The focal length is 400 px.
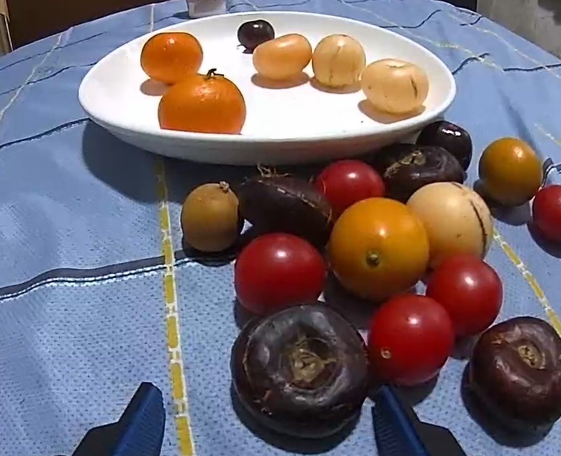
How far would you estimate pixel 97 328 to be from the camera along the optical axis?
140 mm

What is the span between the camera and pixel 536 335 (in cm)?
11.2

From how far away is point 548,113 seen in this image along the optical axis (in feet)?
0.970

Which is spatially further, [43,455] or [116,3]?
[116,3]

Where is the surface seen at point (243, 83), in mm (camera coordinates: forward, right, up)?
(282, -27, 109)

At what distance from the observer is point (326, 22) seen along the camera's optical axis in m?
0.339

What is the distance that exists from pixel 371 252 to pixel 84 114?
262 millimetres

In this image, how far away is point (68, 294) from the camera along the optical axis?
15.1 cm

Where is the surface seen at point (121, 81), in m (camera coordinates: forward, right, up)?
(0.271, -0.119, 0.116)

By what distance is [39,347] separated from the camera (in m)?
0.131

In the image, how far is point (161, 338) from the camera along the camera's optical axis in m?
0.137

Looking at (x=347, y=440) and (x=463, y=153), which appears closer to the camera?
(x=347, y=440)

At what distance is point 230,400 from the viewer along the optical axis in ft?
0.391

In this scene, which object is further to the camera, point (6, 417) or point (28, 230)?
point (28, 230)

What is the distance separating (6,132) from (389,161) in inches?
12.21

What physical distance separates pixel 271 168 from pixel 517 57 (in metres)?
0.411

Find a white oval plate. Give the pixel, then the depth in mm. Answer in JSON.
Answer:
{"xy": [120, 88], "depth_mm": 266}

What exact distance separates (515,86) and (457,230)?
0.296m
